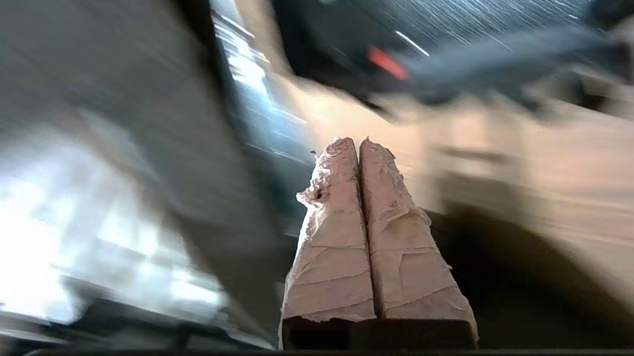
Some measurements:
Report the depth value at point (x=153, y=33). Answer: In camera coordinates, point (x=153, y=33) has a depth of 0.673 metres.
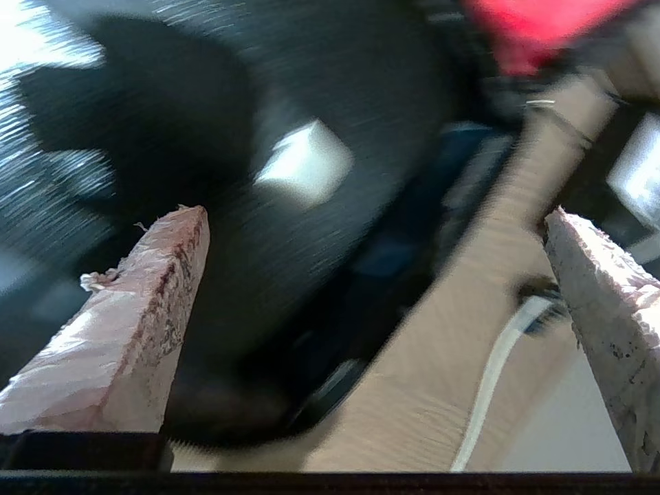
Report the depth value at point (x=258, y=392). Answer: In camera coordinates, point (x=258, y=392) has a depth of 0.182 metres.
